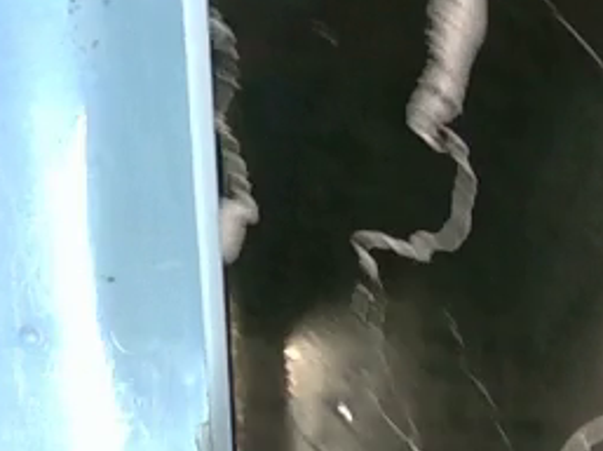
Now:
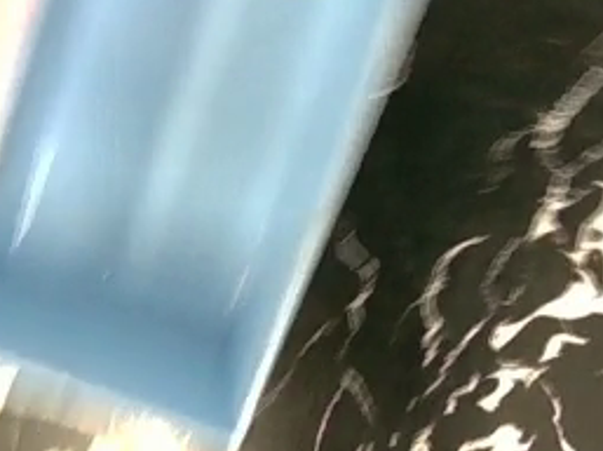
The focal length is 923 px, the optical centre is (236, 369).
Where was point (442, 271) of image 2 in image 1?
out of view
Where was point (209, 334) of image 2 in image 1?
out of view
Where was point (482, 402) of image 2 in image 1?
out of view
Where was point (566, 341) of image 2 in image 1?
out of view
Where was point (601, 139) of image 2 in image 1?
out of view
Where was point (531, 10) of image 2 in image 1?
out of view
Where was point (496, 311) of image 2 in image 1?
out of view
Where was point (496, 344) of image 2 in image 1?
out of view
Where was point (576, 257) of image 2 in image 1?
out of view
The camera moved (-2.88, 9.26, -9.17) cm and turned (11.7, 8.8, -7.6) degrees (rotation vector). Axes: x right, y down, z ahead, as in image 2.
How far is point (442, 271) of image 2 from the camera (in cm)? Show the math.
Same point in image 1: out of view, so can't triangulate
Depth by eye ≈ 27.4 cm
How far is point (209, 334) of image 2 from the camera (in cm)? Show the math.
Same point in image 1: out of view, so can't triangulate
Depth by eye ≈ 27.4 cm
